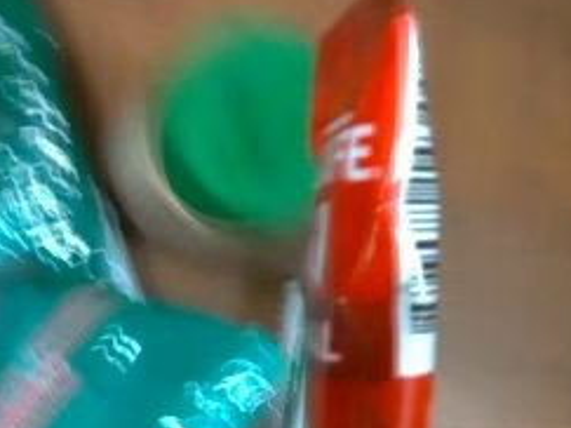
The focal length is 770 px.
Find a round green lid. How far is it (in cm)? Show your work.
Pixel: (233, 95)
Opposite edges: (231, 25), (235, 224)
Size in pixels = sqrt((235 - 231)^2 + (224 - 25)^2) = 199 px
Actual size ≈ 6.3 cm
Distance from the camera = focal length * actual size / size in pixels = 770 * 6.3 / 199 = 24.4 cm
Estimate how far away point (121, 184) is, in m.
0.306
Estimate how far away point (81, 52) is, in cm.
30.1
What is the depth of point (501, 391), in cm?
39.6
